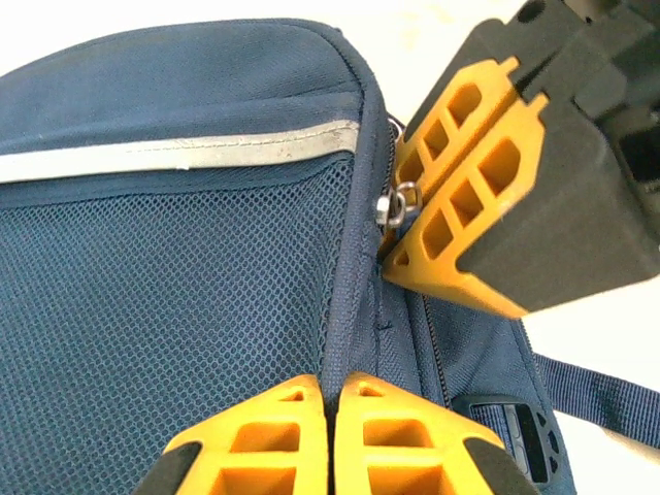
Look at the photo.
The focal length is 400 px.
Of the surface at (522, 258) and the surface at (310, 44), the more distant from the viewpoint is the surface at (310, 44).
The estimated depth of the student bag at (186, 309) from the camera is 4.5 inches.
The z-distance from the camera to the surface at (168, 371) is 4.3 inches.
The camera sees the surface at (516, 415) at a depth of 5.2 inches.
